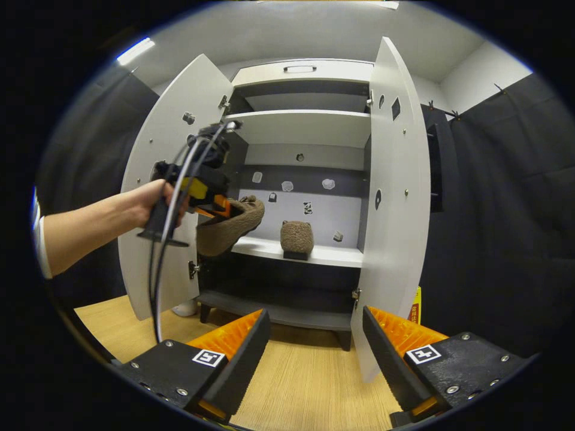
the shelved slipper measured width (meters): 0.070
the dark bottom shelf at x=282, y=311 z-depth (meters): 0.461
